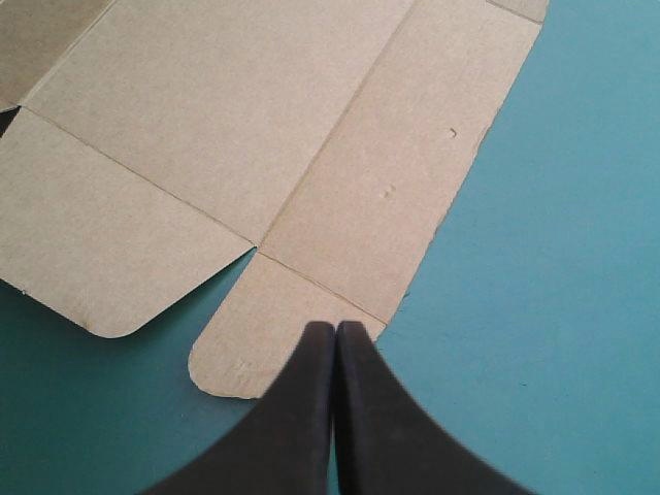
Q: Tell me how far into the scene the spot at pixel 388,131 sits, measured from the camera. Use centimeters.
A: 36.0
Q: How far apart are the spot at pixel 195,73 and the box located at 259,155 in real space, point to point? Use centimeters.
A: 7.8
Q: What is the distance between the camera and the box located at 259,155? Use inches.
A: 13.6
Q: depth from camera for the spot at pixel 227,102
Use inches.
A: 14.1
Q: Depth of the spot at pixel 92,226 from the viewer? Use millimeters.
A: 315
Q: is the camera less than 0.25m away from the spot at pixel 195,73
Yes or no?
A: no
